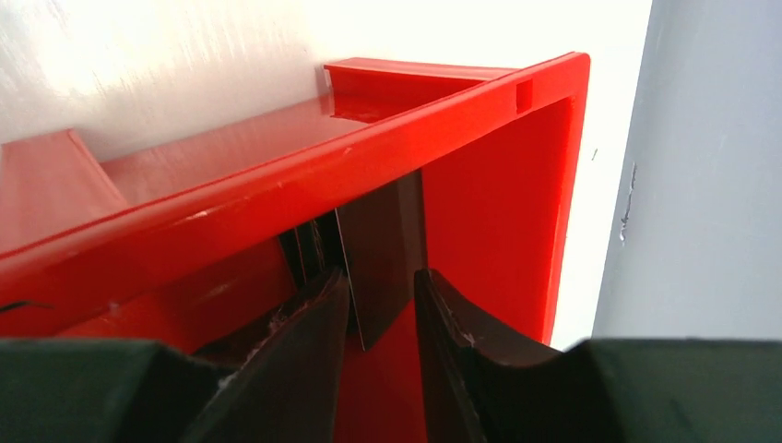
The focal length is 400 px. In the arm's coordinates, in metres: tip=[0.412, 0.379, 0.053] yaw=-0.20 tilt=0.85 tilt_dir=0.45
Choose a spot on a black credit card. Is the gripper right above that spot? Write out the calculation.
Black credit card: at (388, 249)
Spot straight below the gripper: (372, 263)
Offset right in the picture ≈ 0.010 m
Offset up in the picture ≈ 0.002 m
Picture right, in the arm's axes = (cos(yaw), sin(yaw)) = (cos(-0.20), sin(-0.20)) = (0.980, -0.199)
Picture up, in the arm's axes = (-sin(yaw), cos(yaw)) = (0.199, 0.980)
Move = offset right · picture right + offset up · picture up = 0.010 · (0.980, -0.199) + 0.002 · (0.199, 0.980) = (0.010, 0.000) m
Target = tip + move = (0.412, 0.379) + (0.010, 0.000) = (0.422, 0.379) m
Distance to move = √(0.010² + 0.000²) = 0.010 m
Lined up (within 0.02 m)? 0.010 < 0.02, so yes
